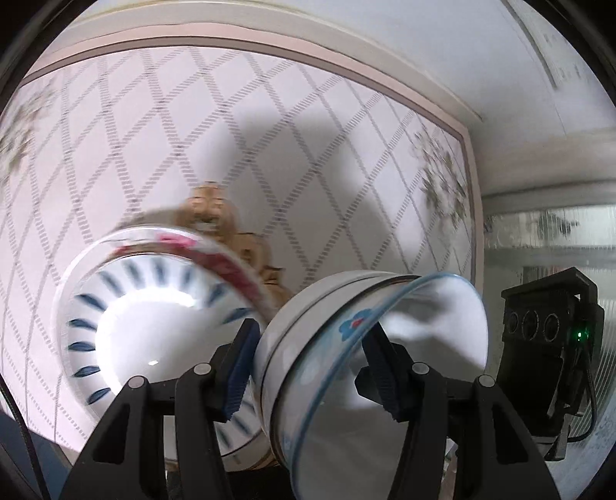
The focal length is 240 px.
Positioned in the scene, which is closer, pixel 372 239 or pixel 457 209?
pixel 372 239

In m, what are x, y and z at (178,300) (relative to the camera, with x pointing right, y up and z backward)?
(-0.094, -0.028, -0.150)

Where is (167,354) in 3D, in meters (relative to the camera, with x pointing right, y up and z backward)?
(-0.113, -0.074, -0.153)

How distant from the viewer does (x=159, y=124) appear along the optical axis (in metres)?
0.159

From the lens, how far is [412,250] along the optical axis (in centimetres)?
27.2

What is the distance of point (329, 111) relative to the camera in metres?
0.229

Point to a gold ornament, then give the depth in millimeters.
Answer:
(215, 208), 184 millimeters

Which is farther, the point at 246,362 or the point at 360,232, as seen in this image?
the point at 360,232

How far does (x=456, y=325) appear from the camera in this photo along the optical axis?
9.9cm

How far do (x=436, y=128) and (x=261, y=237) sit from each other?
34.5cm

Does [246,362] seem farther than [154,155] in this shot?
No

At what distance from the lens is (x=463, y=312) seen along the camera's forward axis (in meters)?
0.094

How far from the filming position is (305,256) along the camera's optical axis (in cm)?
21.6

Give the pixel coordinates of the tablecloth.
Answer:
(192,127)

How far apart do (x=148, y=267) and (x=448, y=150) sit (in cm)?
43.7

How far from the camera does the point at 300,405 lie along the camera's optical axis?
62 mm

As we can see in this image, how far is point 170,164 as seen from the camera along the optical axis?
0.547ft

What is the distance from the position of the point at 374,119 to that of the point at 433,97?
177 mm

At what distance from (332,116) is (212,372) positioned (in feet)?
0.864
